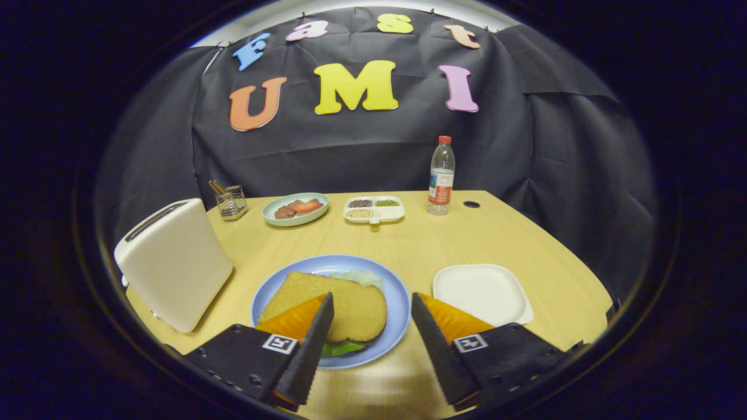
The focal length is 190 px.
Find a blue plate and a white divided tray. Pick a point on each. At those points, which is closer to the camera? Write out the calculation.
Blue plate: pixel (325, 264), depth ~ 28.7 cm
White divided tray: pixel (382, 213), depth ~ 48.9 cm
Comparison: 28.7 < 48.9
Closer: blue plate
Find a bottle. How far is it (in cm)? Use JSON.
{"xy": [442, 162], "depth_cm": 43.7}
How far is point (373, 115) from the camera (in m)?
0.681
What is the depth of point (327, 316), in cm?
11.6
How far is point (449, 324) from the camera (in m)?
0.087
